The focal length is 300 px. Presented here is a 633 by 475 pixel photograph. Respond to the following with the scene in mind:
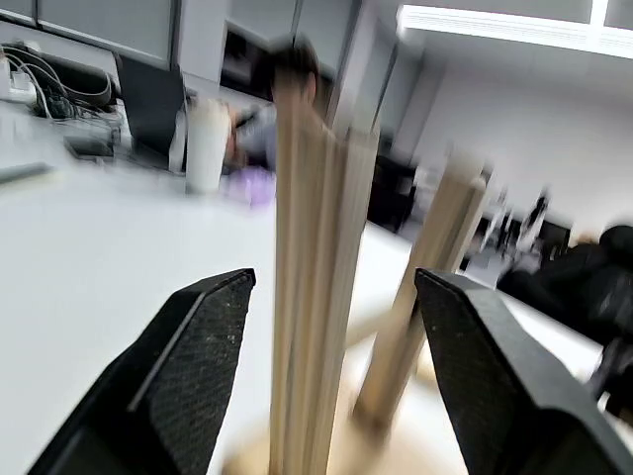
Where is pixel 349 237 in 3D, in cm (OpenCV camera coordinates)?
(0.8, -0.6, 9.7)

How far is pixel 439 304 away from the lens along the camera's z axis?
0.080 m

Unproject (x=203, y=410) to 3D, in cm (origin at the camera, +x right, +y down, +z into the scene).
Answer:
(-2.8, 3.5, 6.9)

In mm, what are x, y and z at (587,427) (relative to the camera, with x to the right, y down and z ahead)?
(41, 27, 46)

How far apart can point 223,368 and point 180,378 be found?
0.063 ft

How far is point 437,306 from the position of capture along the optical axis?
0.081 m

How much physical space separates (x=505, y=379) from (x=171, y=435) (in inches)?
2.53

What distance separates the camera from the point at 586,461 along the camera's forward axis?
0.046 meters

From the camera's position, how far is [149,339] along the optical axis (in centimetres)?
5.9

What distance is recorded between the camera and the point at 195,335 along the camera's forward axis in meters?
0.065

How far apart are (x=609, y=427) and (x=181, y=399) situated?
0.076m

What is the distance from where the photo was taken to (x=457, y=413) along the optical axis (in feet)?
0.230

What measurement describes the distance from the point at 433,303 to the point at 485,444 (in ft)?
0.111

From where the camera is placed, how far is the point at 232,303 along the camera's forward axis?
0.086m

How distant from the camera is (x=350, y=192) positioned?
0.089 metres

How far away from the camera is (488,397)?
0.060m
